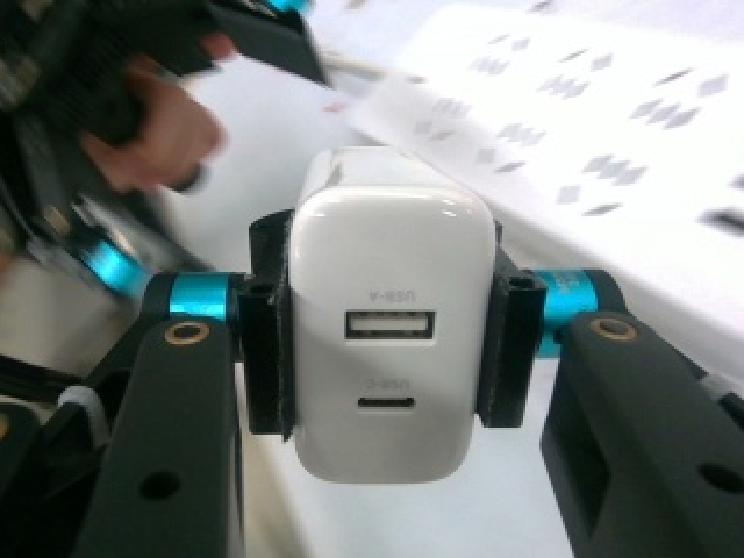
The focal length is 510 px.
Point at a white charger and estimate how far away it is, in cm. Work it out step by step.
Location: (394, 238)
Edges: (294, 315), (484, 315)
Size in the image = 484 - 294 = 190 px
Real size: about 3.2 cm
Distance = focal length * real size / size in the image = 510 * 3.2 / 190 = 8.6 cm
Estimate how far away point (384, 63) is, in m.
0.332
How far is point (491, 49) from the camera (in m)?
0.235
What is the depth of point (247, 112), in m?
0.411
